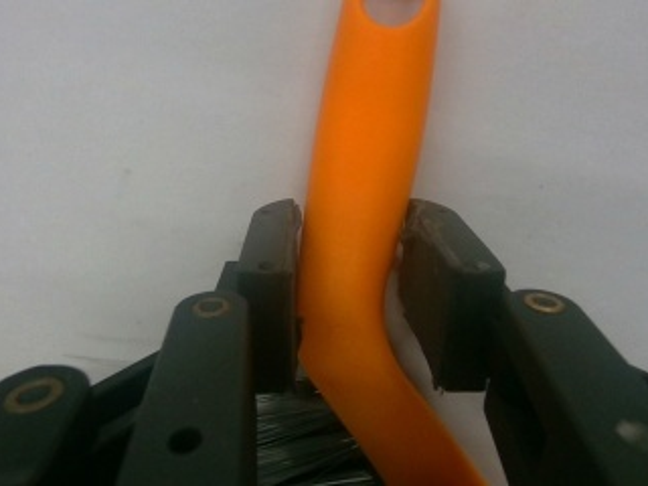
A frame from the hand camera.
If you measured straight from the orange handle at (367, 152) to the surface at (69, 106) with a ruler, what would you get, in mm?
Answer:
83 mm
I'm trying to tell which is farther from the camera, the surface at (221, 25) or the orange handle at (367, 152).
Answer:
the surface at (221, 25)
Please compare the surface at (535, 61) and the surface at (412, 211) and say which is nearer to the camera.
Answer:
the surface at (412, 211)
distance from the surface at (124, 21) to the surface at (636, 248), in mm?
Answer:
147 mm
